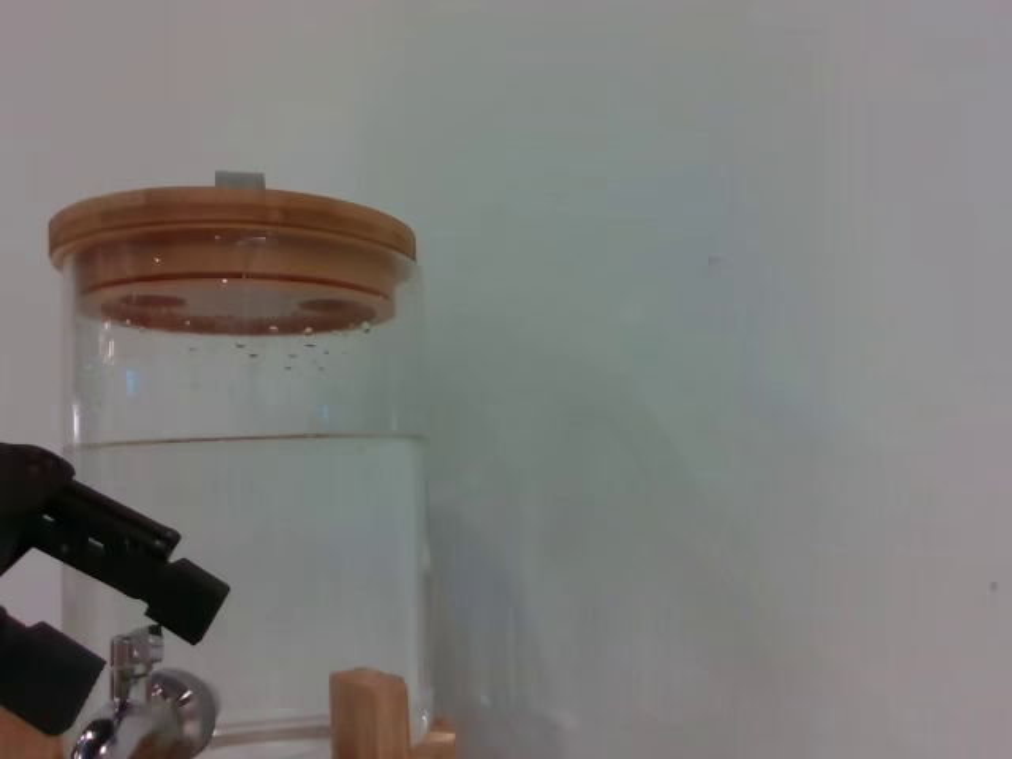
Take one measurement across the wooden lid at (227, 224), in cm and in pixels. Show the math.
True size ≈ 13.5 cm
Edge pixels: (49, 229), (396, 220)
Size in the image = √((396 − 49)² + (229 − 220)²) = 347 px
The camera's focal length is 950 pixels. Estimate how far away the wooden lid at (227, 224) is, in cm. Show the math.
Depth = focal length × true size / size in the image = 950 × 13.5 / 347 = 37.0 cm
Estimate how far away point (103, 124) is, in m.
0.703
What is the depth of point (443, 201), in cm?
54.2
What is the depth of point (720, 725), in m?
0.439
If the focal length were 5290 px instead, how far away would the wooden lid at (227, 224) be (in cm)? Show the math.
Depth = focal length × true size / size in the image = 5290 × 13.5 / 347 = 205.8 cm
